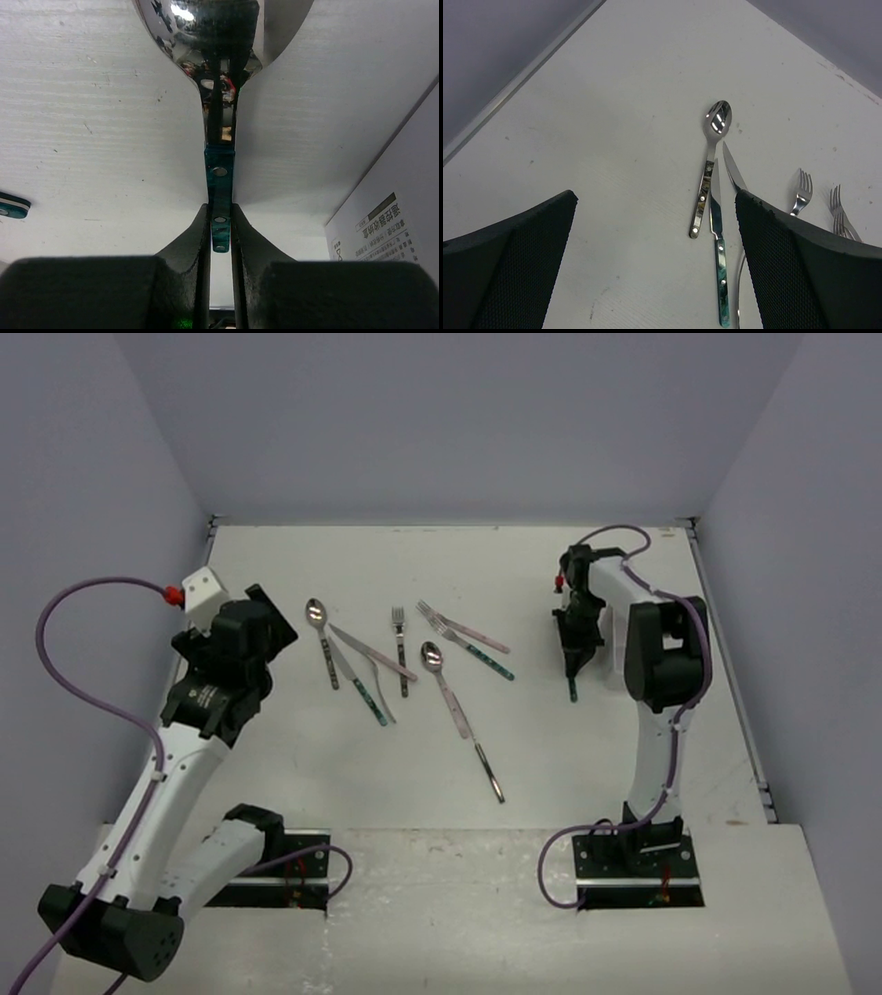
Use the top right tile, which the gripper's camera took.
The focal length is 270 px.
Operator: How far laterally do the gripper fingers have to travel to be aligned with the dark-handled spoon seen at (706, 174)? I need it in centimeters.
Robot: Right: 6.8 cm.
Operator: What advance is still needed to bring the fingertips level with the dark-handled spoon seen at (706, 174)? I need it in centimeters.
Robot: About 17.4 cm.
